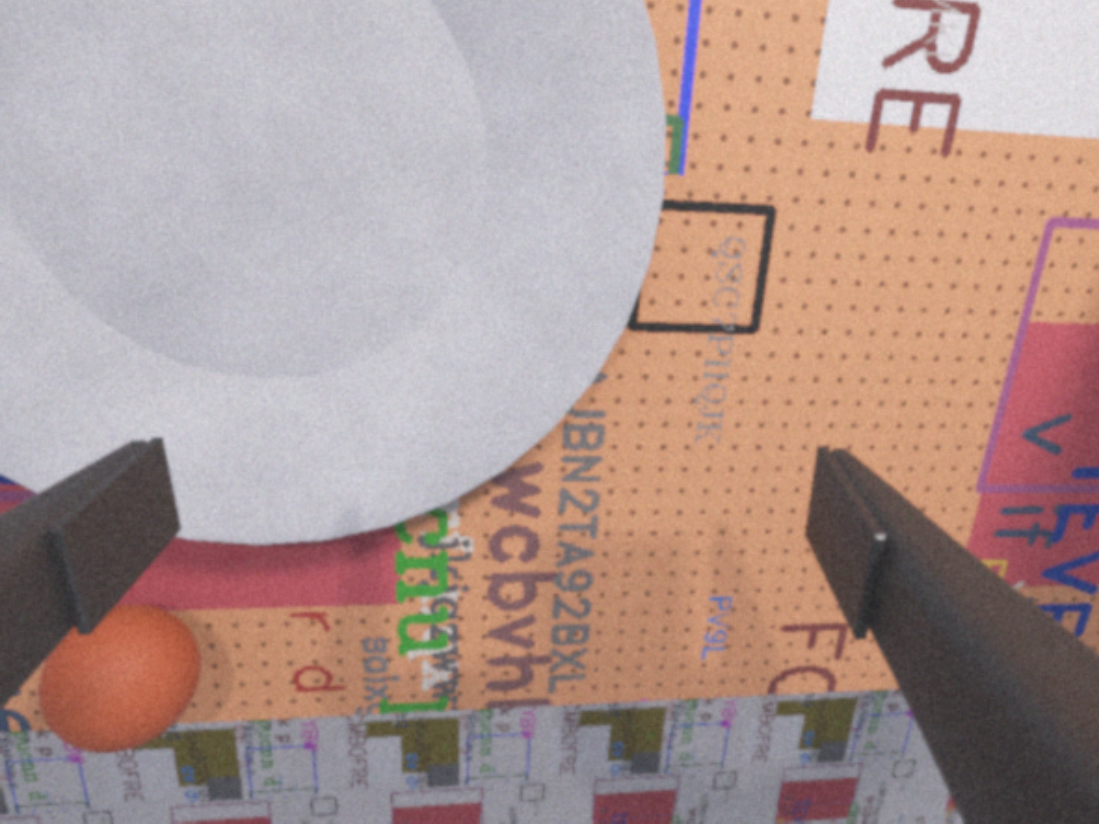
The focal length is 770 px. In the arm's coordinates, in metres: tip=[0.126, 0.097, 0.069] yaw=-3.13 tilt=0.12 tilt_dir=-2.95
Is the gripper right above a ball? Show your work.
Ball: at (119, 679)
Spot straight below the gripper: (489, 313)
Gap right in the image ≈ -0.108 m
Gap up in the image ≈ -0.099 m
Image right, in the arm's axes = (cos(yaw), sin(yaw)) = (cos(-3.13), sin(-3.13)) = (-1.000, -0.012)
Image up, in the arm's axes = (-sin(yaw), cos(yaw)) = (0.012, -1.000)
Move = gap right × image right + gap up × image up = -0.108 × (-1.000, -0.012) + (-0.099) × (0.012, -1.000) = (0.107, 0.100) m
Target = tip + move = (0.126, 0.097) + (0.107, 0.100) = (0.233, 0.197) m
Length of the move = √(0.107² + 0.100²) = 0.146 m
Lined up (within 0.02 m)? 0.146 ≥ 0.02, so no
